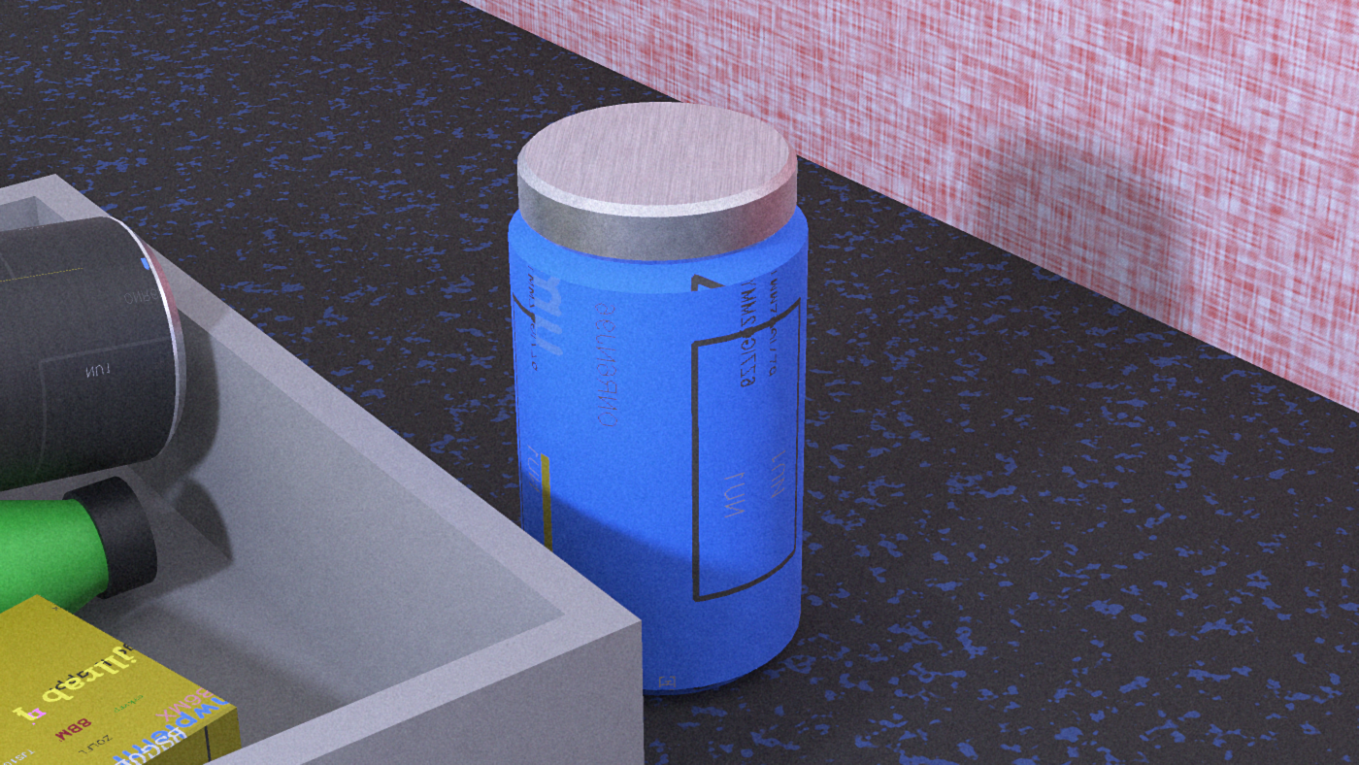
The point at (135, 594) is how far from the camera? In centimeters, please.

It's 65.3 centimetres away.

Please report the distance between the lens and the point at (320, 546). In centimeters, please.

It's about 61.3 centimetres away.

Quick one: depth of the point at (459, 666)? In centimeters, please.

49.8 centimetres.

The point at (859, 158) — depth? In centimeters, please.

I'd estimate 89.5 centimetres.

